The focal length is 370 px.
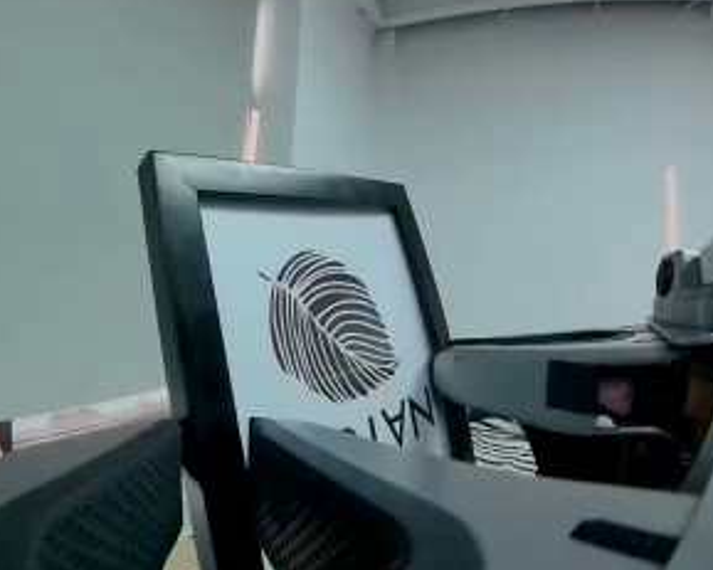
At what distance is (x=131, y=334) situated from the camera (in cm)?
117.9

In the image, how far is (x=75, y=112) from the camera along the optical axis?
84.1cm

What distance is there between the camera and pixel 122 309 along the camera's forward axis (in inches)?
44.17

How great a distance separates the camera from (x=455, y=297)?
8.852 feet

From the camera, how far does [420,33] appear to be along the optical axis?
264.9 cm

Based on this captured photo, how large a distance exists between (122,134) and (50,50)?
0.374 m

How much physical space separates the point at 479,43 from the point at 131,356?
3.038 m

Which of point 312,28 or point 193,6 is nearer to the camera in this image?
point 193,6

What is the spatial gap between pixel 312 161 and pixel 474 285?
1456 mm

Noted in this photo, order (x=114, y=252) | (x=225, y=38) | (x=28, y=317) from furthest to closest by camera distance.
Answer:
(x=225, y=38) → (x=114, y=252) → (x=28, y=317)

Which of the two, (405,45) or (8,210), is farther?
(405,45)

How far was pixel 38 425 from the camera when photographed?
101.6 cm

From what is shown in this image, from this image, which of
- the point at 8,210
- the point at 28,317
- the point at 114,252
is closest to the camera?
the point at 8,210

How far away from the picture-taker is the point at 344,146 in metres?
2.192

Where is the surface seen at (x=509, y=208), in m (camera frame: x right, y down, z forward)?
(1.052, -0.492, 2.594)

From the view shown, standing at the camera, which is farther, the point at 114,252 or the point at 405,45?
the point at 405,45

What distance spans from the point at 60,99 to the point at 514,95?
9.082 feet

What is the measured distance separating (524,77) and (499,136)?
475mm

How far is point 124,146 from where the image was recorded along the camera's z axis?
41.01 inches

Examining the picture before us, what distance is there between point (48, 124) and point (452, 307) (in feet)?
8.368

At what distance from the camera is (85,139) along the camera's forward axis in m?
0.892

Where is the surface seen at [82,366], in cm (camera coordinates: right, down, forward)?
(-87.0, 30.0, 99.3)

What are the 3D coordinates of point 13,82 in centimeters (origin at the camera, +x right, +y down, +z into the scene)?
(-90.7, -56.7, 63.5)
